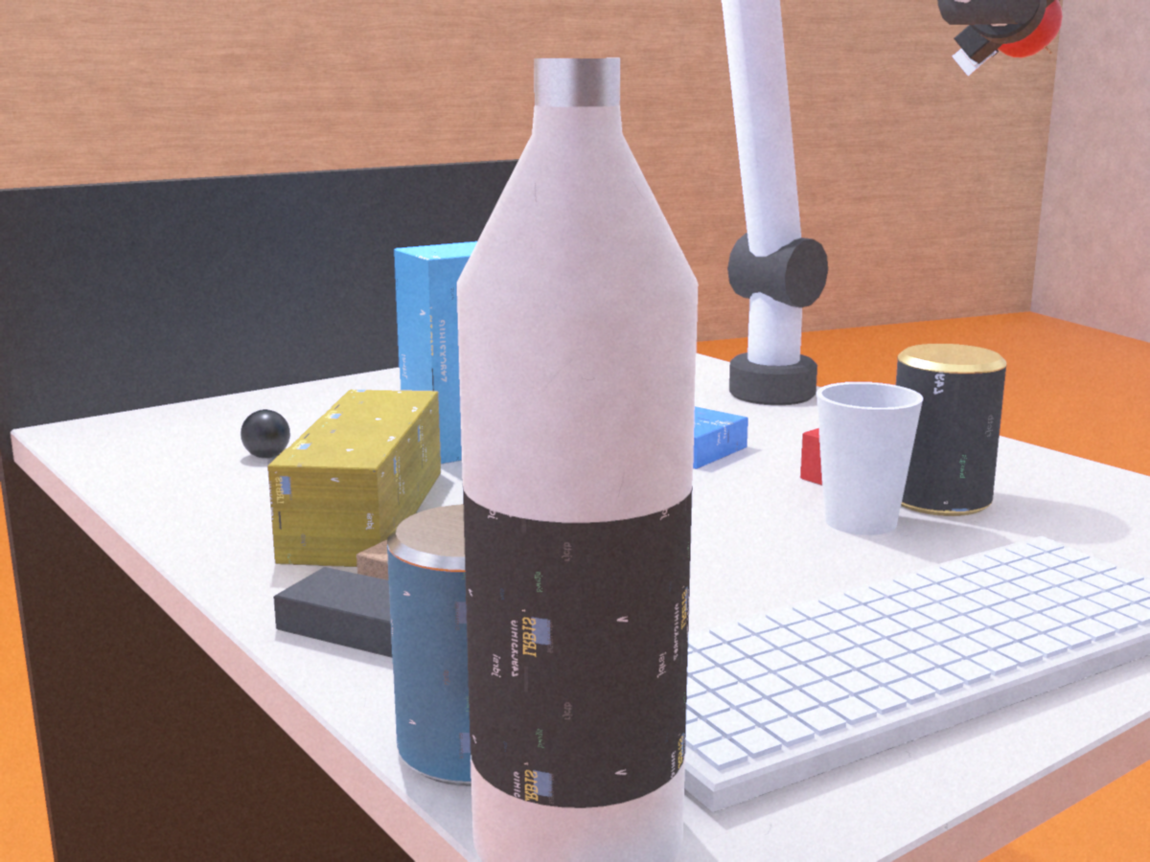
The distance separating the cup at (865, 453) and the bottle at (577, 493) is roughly 43.4cm.
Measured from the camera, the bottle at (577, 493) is 43.5cm away.
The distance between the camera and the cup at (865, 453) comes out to 82.5cm.
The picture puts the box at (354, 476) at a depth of 77.7cm.
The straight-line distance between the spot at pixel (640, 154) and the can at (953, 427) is 319.1cm.
